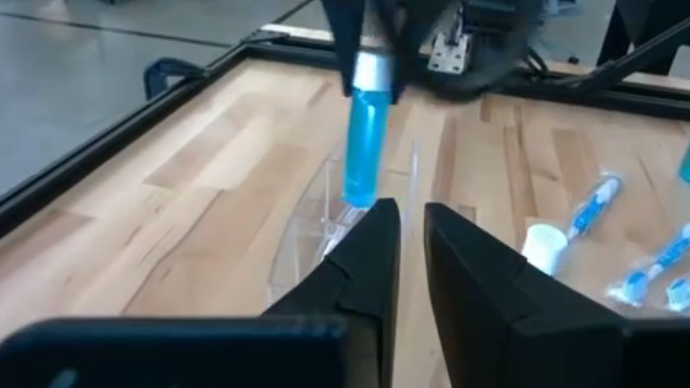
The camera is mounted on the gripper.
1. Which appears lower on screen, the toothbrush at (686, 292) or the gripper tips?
The toothbrush at (686, 292).
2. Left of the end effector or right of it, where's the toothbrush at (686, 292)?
Right.
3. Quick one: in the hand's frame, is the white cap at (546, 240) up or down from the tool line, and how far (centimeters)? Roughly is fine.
Down 9 centimeters.
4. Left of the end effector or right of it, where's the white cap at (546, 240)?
Right.
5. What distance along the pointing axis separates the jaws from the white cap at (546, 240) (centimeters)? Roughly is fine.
About 13 centimeters.
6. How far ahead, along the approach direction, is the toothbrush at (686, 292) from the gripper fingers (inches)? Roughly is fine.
About 7 inches.
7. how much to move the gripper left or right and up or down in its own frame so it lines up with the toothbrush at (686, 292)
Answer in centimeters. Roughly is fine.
Right 21 centimeters, down 16 centimeters.
